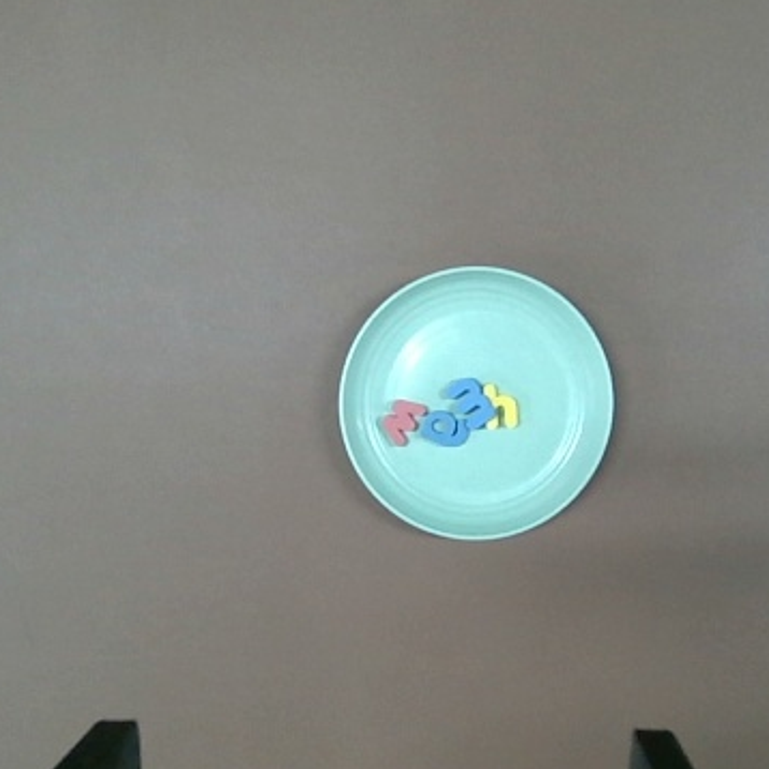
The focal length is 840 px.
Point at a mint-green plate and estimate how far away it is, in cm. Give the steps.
Position in the image: (497, 327)
Endpoints: (340, 402), (613, 402)
Span in pixels = 613 - 340 = 273 px
Physical span ≈ 20.0 cm
Depth = focal length · physical span / span in pixels = 840 · 20.0 / 273 = 61.5 cm
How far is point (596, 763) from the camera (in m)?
0.669
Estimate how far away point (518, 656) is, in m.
0.659
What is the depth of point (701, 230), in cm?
61.7
